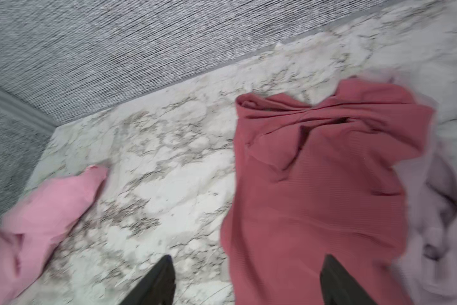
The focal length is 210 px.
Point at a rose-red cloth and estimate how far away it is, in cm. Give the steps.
Pixel: (318, 201)
Endpoints: (231, 206), (405, 218)
Apparent size = sqrt((405 - 231)**2 + (218 - 206)**2) = 174 px
True size ~ 17.6 cm
Distance from the camera = focal length * true size / apparent size = 210 * 17.6 / 174 = 21.2 cm
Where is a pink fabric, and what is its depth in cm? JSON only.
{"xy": [9, 252], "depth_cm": 40.5}
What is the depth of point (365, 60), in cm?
34.0
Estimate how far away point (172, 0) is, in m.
0.42
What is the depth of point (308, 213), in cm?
20.1
